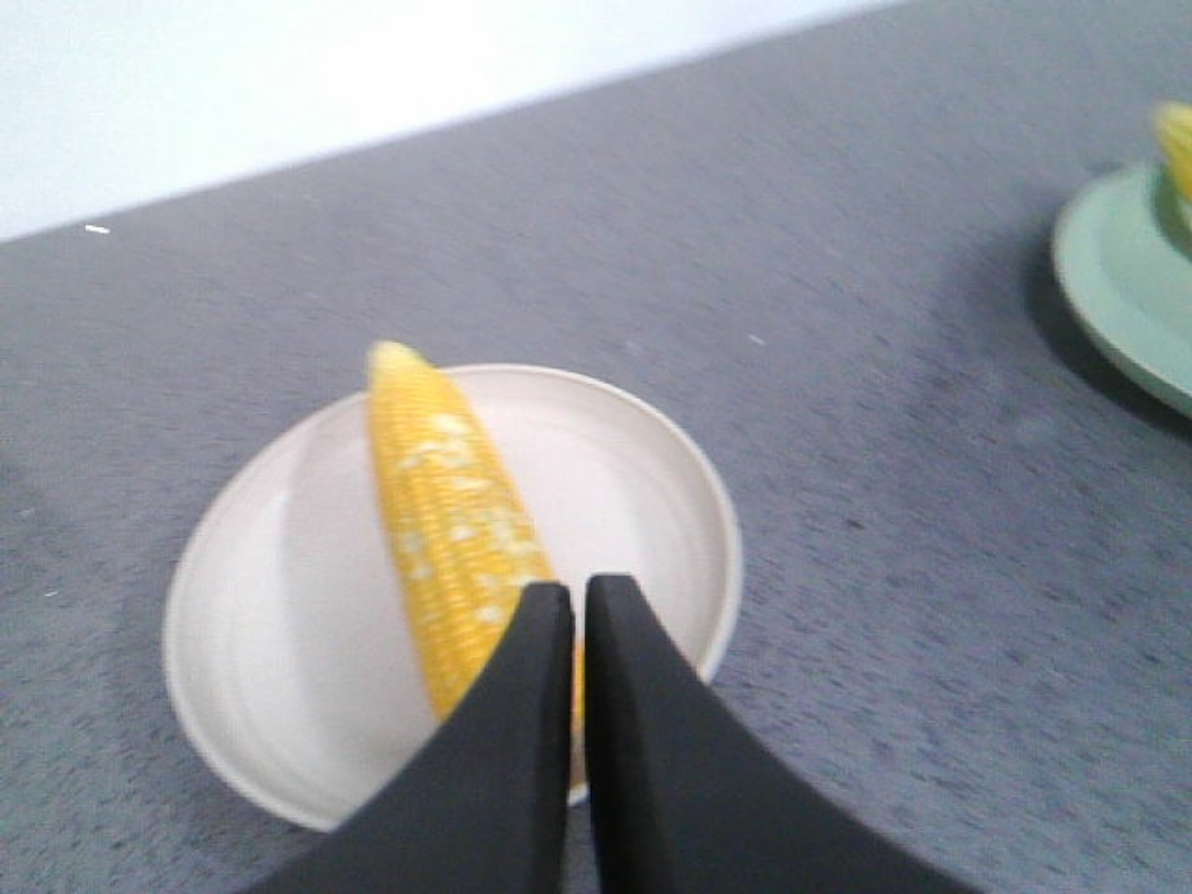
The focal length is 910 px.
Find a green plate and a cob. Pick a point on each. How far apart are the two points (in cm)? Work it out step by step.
Green plate: pixel (1124, 241), depth ≈ 41.9 cm
Cob: pixel (466, 548), depth ≈ 28.4 cm
Gap in the image plane ≈ 30.9 cm
Depth gap = 41.9 - 28.4 = 13.5 cm
Total distance = sqrt(gap in the image plane^2 + depth gap^2) = sqrt(30.9^2 + 13.5^2) = 33.7 cm
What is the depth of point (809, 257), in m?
0.455
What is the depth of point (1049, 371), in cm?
38.0
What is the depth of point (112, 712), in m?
0.319
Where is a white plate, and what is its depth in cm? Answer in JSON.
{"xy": [291, 671], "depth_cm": 31.7}
